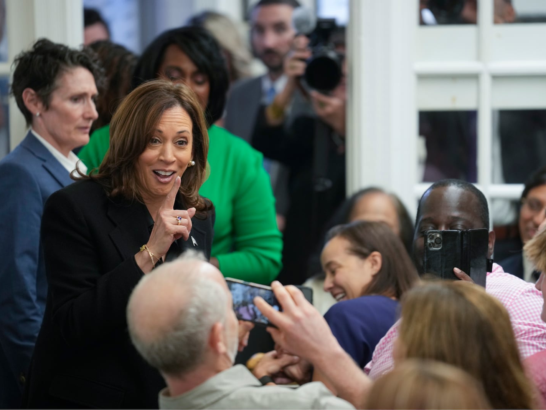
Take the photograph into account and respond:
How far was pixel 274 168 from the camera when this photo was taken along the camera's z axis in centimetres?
1088

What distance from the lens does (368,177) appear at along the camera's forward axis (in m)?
7.23

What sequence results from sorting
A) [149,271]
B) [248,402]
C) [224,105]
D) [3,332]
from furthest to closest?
[224,105], [3,332], [149,271], [248,402]

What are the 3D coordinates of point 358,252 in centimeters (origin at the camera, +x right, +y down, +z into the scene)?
(31, 17, 563)

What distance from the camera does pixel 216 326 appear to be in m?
3.00

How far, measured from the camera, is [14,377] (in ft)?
16.3

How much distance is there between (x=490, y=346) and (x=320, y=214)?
492 cm

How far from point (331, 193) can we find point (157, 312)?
4770 millimetres

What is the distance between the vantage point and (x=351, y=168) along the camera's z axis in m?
7.32

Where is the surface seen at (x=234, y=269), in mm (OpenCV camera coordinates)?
(-136, 229, 5563)

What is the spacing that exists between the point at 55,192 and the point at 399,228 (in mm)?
3066

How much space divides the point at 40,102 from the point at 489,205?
8.39ft

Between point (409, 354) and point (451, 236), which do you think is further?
point (451, 236)

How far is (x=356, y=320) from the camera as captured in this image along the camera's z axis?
4.74 meters

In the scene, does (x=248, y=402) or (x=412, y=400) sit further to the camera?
(x=248, y=402)

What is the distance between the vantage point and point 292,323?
329cm

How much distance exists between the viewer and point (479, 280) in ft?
13.5

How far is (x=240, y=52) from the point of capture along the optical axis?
10.1 m

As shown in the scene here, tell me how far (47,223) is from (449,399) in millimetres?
1711

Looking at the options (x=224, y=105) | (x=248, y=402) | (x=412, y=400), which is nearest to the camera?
(x=412, y=400)

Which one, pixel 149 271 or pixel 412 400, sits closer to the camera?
pixel 412 400

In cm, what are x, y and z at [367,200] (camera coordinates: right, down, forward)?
(41, -2, 678)

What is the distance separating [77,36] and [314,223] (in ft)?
4.98
